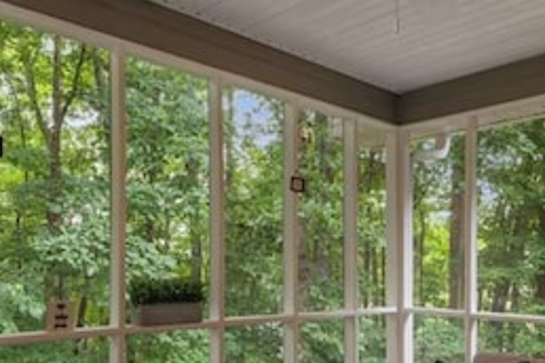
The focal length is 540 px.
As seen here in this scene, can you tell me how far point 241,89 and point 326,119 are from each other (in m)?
1.01

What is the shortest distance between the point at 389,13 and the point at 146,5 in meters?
1.48

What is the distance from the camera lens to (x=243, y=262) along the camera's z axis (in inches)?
156

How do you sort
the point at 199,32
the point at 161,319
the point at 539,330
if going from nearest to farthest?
the point at 161,319, the point at 199,32, the point at 539,330

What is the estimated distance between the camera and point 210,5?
3491 millimetres

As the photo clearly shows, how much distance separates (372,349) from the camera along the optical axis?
4793 millimetres

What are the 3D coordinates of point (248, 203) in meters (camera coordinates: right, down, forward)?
(-0.20, 0.19, 4.10)

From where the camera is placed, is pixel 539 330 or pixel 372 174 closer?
pixel 539 330

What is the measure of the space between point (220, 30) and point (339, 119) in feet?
4.79

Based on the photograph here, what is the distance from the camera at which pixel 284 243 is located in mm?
4080

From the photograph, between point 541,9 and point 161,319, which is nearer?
point 161,319

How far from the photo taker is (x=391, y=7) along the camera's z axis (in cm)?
359

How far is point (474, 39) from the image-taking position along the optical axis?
164 inches

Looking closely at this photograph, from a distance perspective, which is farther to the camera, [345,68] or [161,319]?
[345,68]

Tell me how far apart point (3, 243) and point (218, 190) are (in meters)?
1.40

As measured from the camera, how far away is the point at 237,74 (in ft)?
12.7

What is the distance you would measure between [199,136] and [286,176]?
2.49 feet

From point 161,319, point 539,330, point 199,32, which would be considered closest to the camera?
point 161,319

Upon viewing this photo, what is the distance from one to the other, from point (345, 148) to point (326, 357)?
1769 millimetres

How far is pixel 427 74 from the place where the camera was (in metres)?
4.89

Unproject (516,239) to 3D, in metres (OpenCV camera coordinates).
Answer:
(1.91, 0.51, 4.60)

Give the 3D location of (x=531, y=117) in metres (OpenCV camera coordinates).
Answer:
(1.93, -0.43, 4.58)

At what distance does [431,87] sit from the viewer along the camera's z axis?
5107 mm
